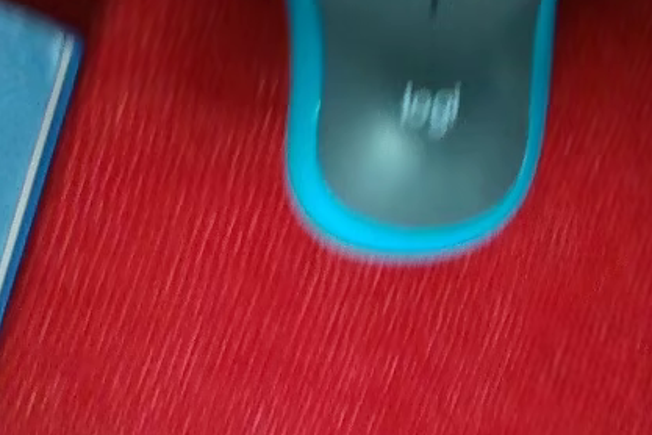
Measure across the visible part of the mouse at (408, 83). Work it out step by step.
True size ≈ 5.3 cm
Edges: (291, 83), (549, 83)
Apparent size = 549 - 291 = 258 px
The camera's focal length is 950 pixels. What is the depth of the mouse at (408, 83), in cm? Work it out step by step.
Depth = focal length * true size / apparent size = 950 * 5.3 / 258 = 19.5 cm
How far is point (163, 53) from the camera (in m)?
0.203
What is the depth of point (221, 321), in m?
0.217
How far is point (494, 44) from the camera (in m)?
0.182
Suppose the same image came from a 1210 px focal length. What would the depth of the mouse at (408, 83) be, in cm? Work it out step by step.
Depth = focal length * true size / apparent size = 1210 * 5.3 / 258 = 24.9 cm
